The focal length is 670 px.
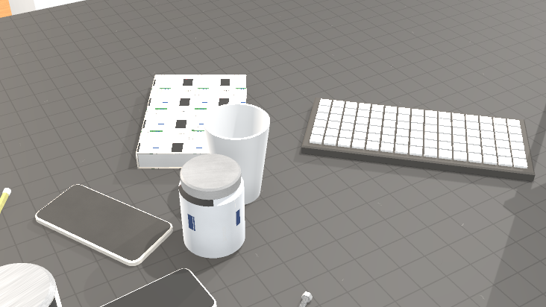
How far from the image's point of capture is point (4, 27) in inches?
47.56

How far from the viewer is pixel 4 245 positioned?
756mm

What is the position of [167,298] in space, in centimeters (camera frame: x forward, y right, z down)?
(68.4, -10.8, 14.9)

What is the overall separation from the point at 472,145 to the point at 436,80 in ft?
0.67

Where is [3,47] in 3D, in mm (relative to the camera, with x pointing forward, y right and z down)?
(1147, -462, -182)

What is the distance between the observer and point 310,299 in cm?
68.9

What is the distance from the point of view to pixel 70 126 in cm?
95.4

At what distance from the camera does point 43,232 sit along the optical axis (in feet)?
2.54

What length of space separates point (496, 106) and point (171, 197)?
0.51 m

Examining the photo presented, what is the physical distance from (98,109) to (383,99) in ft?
1.40

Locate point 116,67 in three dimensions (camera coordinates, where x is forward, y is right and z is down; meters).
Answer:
(1.094, -0.255, -0.141)

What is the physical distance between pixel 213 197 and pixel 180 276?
0.10 m

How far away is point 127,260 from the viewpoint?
0.73 metres

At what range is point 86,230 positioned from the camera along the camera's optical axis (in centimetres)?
76.6

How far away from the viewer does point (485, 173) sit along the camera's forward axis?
2.837 ft

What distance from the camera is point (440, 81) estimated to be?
106.6 cm

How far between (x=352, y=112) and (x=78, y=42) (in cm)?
51.5
